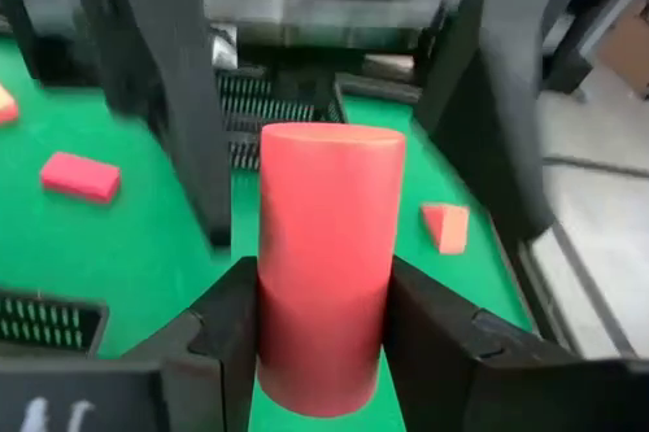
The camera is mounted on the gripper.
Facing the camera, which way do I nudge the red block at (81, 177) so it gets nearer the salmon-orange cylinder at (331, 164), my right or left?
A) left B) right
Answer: A
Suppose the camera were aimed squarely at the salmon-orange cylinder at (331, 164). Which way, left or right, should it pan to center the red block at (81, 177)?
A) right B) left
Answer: B
